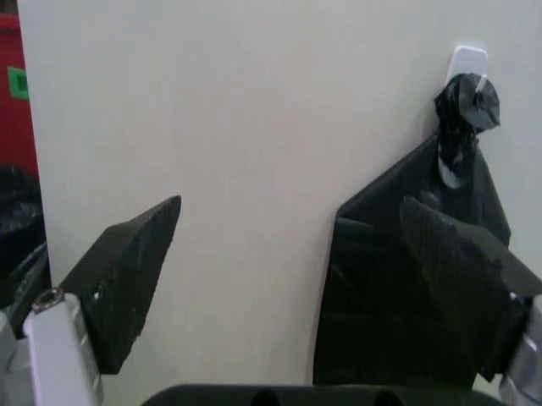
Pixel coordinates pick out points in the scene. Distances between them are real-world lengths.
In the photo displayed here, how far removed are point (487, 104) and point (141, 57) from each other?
1.527ft

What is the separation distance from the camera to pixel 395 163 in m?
0.42

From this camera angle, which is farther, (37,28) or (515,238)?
(515,238)

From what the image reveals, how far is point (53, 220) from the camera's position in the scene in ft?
1.34

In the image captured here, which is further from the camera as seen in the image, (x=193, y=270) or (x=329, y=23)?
(x=193, y=270)

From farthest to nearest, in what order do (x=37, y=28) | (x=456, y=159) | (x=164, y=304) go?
(x=164, y=304), (x=456, y=159), (x=37, y=28)

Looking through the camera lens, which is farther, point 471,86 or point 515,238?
point 515,238

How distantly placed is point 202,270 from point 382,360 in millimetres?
343

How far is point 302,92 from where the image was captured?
387mm

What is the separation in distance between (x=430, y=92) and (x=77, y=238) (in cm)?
55.6

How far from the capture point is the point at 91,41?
1.153ft

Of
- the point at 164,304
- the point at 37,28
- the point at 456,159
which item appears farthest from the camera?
the point at 164,304

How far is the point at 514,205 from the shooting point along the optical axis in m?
0.46

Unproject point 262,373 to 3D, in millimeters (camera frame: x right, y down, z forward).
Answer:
(-13, 238, 513)

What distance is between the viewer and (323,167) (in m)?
0.42

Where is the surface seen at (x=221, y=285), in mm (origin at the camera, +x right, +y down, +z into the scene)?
(-80, 101, 458)

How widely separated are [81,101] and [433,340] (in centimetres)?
63.5

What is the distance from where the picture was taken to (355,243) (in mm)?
436

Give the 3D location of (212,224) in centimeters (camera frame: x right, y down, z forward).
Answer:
(-9.0, 2.4, 42.9)

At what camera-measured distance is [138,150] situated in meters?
0.39

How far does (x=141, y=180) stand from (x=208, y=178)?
9.9cm

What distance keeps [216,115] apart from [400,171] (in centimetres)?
27.8

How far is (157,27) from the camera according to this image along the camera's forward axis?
353 millimetres
